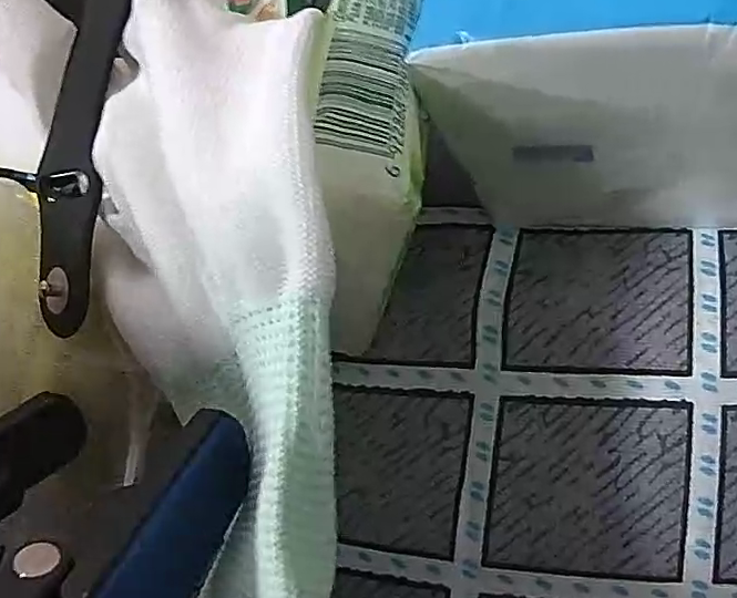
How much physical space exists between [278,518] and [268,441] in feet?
0.04

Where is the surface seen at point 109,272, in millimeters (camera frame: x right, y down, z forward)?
(-58, -4, 144)

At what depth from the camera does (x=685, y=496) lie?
10.9cm

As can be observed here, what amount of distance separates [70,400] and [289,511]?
8.2cm

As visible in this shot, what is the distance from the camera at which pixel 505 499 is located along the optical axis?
12.4 centimetres

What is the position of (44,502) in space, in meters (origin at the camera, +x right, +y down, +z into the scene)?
(-0.088, 0.054, 0.161)

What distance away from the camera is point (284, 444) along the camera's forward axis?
0.10m

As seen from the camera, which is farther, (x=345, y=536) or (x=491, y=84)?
(x=345, y=536)

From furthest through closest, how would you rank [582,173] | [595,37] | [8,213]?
[8,213]
[582,173]
[595,37]

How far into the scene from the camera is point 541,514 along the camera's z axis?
0.394 ft

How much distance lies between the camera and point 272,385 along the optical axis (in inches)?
4.01

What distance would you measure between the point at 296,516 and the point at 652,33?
0.291ft

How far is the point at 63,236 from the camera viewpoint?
14.9 cm

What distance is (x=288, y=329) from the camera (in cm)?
10.0

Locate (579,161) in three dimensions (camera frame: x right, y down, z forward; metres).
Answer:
(0.038, -0.025, 0.119)

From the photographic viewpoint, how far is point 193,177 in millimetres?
111

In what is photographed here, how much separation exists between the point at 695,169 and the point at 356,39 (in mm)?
66

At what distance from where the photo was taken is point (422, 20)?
11.1cm

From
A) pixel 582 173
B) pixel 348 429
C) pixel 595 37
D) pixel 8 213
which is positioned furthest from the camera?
pixel 8 213

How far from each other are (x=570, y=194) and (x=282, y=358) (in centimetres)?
6.7

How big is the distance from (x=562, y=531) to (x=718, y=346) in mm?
46

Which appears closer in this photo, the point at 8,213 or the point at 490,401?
the point at 490,401

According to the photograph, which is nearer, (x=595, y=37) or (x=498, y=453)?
(x=595, y=37)
